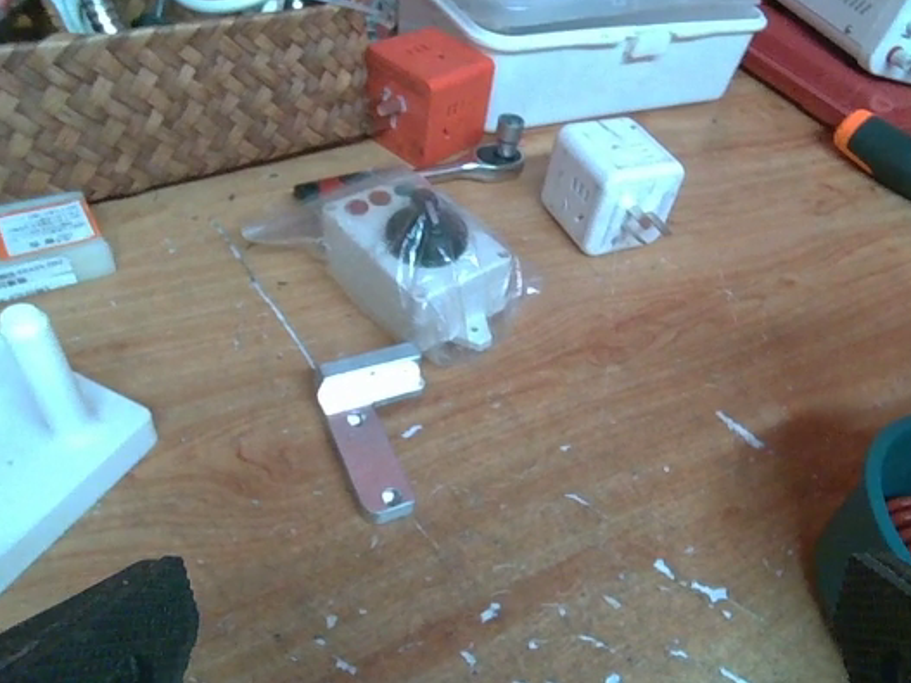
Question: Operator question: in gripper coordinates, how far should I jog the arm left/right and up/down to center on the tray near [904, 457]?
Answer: Move 15.6 centimetres right and 8.2 centimetres down.

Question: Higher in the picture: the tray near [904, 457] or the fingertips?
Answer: In the picture, the tray near [904, 457] appears higher than the fingertips.

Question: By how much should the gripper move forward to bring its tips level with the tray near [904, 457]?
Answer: 15.3 centimetres.

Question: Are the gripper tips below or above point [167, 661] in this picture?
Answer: The gripper tips appear above point [167, 661] in the picture.

